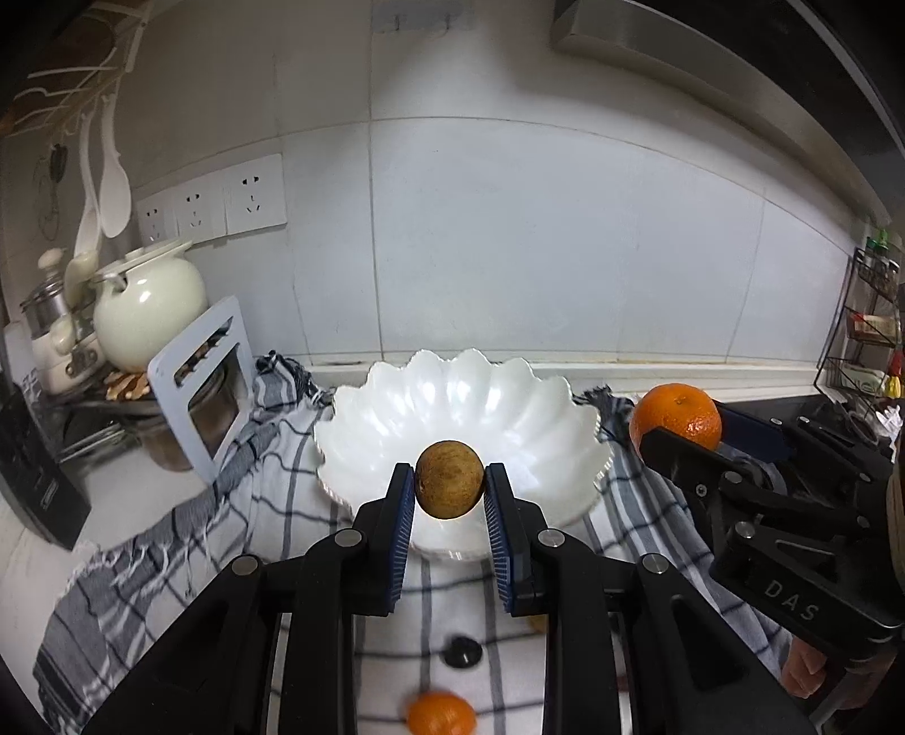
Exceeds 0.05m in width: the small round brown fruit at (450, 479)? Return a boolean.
false
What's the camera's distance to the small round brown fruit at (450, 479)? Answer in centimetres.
11.1
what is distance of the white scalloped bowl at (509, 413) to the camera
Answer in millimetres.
423
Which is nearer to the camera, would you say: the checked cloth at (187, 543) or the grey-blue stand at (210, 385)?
checked cloth
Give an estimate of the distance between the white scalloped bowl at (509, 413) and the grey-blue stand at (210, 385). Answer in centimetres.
36.8
